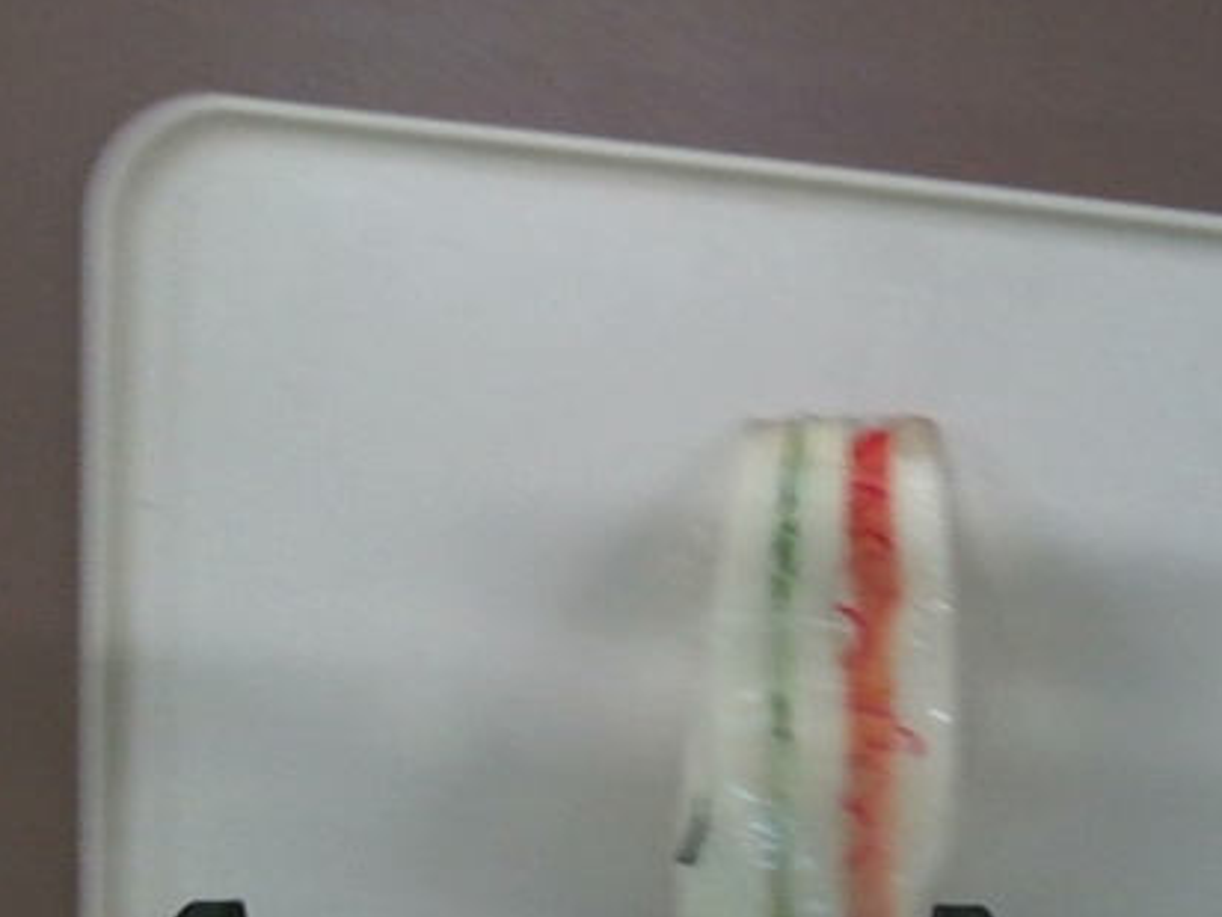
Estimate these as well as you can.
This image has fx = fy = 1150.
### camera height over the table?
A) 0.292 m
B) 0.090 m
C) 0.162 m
A

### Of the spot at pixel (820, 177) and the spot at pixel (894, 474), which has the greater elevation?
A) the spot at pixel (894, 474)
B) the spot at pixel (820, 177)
A

